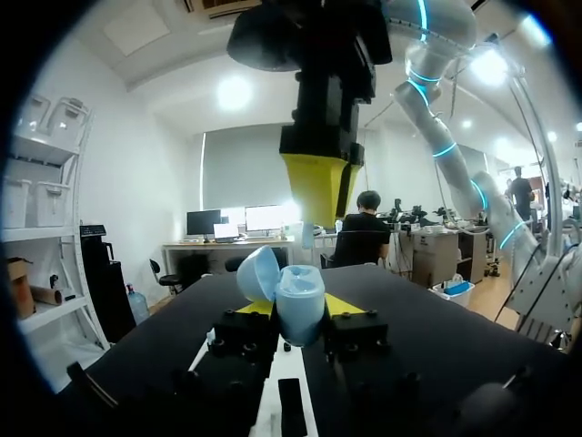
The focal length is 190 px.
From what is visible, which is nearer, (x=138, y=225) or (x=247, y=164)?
(x=138, y=225)

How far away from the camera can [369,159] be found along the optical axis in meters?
2.73

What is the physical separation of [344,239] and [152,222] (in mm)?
2141

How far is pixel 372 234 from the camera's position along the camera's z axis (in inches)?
56.98

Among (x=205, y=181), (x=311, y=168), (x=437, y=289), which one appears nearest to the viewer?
(x=311, y=168)

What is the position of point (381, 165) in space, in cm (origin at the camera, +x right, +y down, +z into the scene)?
(128.2, -90.1, 271.5)

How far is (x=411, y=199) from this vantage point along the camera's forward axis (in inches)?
102.86

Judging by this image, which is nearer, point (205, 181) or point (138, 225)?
point (138, 225)

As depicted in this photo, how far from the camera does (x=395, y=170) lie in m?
2.62

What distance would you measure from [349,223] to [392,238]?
0.96m

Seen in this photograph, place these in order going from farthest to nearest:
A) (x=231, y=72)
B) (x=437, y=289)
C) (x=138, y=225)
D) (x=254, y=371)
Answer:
(x=138, y=225) > (x=231, y=72) > (x=437, y=289) > (x=254, y=371)

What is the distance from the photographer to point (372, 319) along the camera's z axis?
2.97 inches

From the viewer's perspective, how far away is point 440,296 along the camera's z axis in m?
0.33

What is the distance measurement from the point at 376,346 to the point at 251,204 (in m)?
2.67

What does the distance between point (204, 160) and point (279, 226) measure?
5.243 ft

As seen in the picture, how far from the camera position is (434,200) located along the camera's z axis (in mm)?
2603

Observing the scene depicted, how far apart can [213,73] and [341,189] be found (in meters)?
2.19

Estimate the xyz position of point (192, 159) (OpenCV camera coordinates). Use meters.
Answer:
(-1.709, -1.002, 2.587)

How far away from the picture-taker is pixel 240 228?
2.46 meters

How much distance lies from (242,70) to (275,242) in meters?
1.91

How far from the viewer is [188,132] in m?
2.44

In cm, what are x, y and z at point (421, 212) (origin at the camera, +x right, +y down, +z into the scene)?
(129.5, -10.8, 174.0)

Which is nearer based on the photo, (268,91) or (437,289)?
(437,289)
